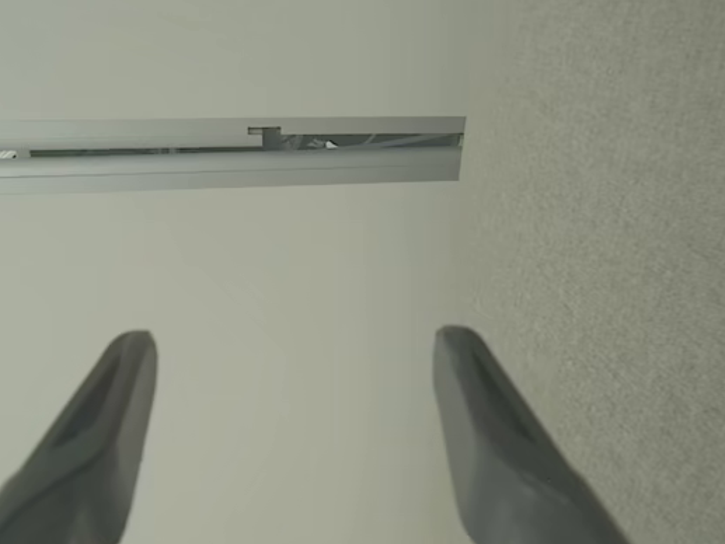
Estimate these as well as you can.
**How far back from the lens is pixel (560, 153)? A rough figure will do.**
About 29 cm.

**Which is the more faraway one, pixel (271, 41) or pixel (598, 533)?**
Pixel (271, 41).

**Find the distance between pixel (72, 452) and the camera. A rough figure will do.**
About 8 cm.

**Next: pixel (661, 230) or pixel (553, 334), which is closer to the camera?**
Pixel (661, 230).

